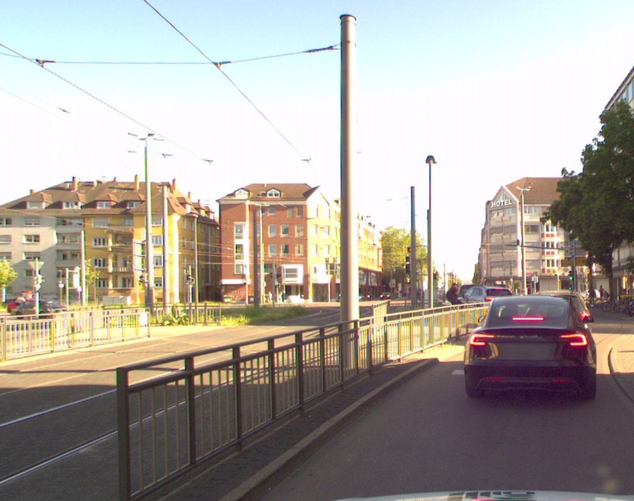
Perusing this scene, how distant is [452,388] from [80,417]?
4671 mm

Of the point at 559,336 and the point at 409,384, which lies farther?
the point at 409,384

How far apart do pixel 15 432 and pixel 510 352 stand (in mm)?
5450

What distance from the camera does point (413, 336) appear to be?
1104 cm

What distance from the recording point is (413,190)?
86.3ft

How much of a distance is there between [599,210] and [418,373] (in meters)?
19.7

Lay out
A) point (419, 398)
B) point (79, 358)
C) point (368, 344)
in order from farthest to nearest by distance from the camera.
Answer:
point (79, 358), point (368, 344), point (419, 398)

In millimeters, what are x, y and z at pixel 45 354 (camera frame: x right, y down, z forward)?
(-6057, 2520, 15352)

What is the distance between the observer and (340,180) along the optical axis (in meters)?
10.5

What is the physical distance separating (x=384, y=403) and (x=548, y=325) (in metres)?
2.45

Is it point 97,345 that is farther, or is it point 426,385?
point 97,345

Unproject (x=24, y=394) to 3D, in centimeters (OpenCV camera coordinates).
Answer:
(-385, 205, 908)

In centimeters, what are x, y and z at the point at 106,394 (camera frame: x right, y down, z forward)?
(-282, 208, 895)

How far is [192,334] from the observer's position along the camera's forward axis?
20711mm

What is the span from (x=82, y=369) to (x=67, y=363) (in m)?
1.85

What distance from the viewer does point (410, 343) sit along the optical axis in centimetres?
1085

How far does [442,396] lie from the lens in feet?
24.3

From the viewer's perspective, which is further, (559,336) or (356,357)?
(356,357)

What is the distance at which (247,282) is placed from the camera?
257ft

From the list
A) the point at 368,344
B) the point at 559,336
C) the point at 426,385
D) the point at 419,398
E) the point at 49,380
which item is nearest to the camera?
the point at 559,336

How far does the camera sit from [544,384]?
620 cm

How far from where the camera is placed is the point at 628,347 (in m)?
11.7

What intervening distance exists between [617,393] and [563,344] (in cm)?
148
